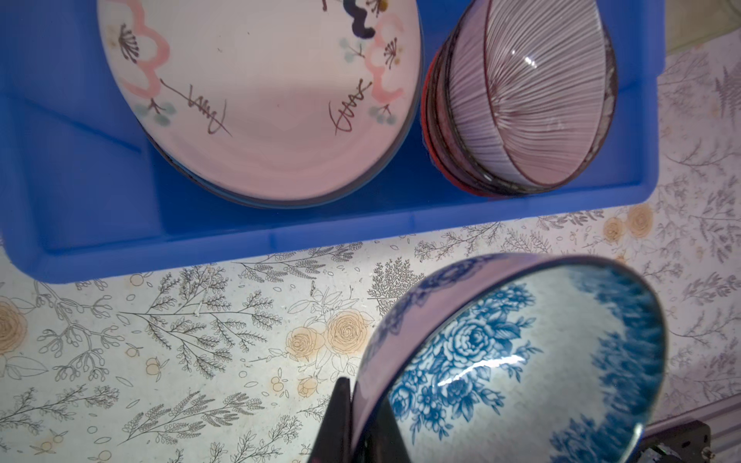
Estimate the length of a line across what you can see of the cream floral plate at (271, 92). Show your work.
Actual size ~ 18.2 cm
Edges: (128, 103), (414, 103)
Size in pixels = 414 - 128 = 286 px
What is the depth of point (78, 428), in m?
0.20
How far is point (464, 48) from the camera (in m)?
0.13
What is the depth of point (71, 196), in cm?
12.8
